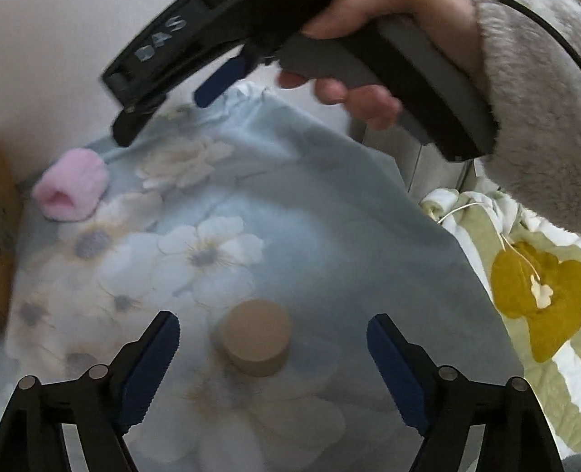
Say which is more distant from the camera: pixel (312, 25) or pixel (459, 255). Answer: Pixel (459, 255).
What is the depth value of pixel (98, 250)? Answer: About 0.198 metres.
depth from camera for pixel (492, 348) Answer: About 0.160 metres.
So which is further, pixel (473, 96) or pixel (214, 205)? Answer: Pixel (214, 205).
